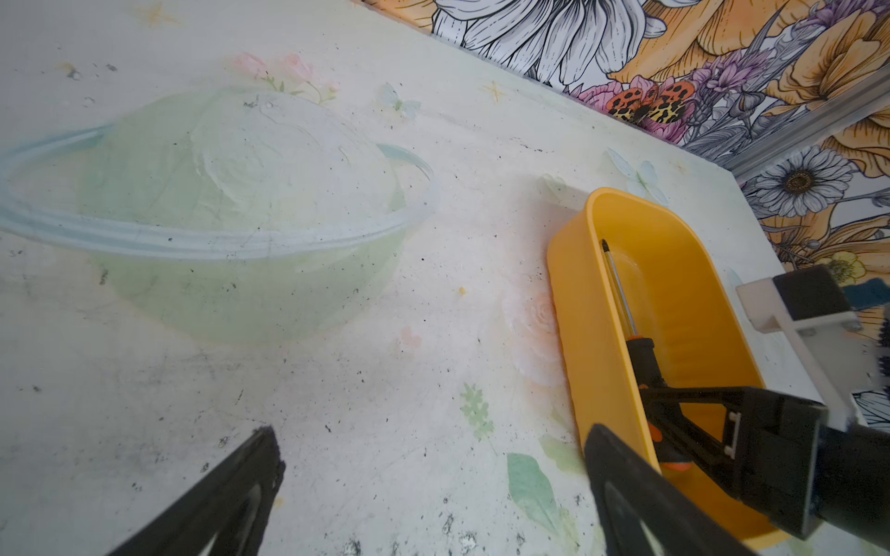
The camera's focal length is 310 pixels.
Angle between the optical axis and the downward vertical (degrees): 35
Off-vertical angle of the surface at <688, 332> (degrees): 5
